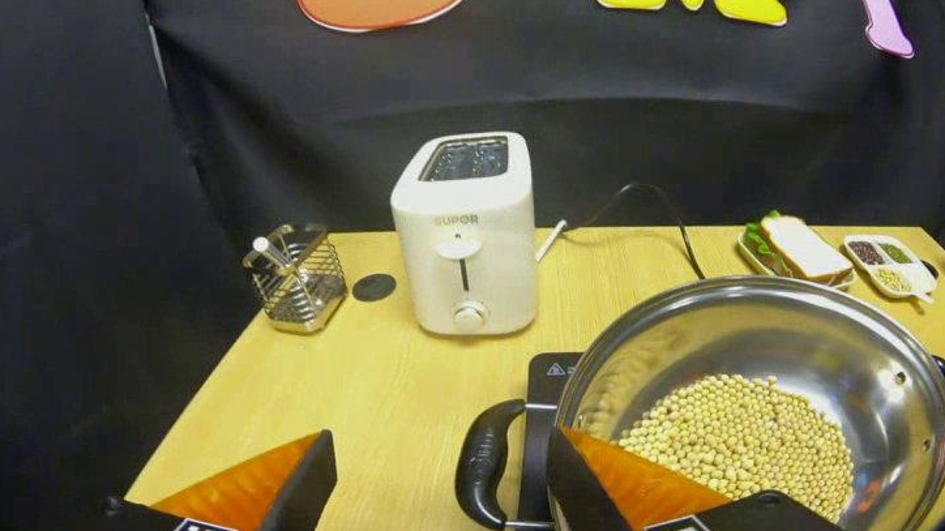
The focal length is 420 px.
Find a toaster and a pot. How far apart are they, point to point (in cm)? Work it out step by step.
Toaster: at (467, 230), depth ≈ 32.4 cm
Pot: at (760, 415), depth ≈ 19.5 cm
Difference in the image plane ≈ 23.2 cm
Depth difference = 32.4 - 19.5 = 12.9 cm
Total distance = sqrt(difference in the image plane^2 + depth difference^2) = sqrt(23.2^2 + 12.9^2) = 26.5 cm
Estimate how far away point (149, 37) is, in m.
0.447
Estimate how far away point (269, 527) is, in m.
0.078
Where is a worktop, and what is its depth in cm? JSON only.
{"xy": [346, 415], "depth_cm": 32.4}
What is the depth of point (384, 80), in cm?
52.8
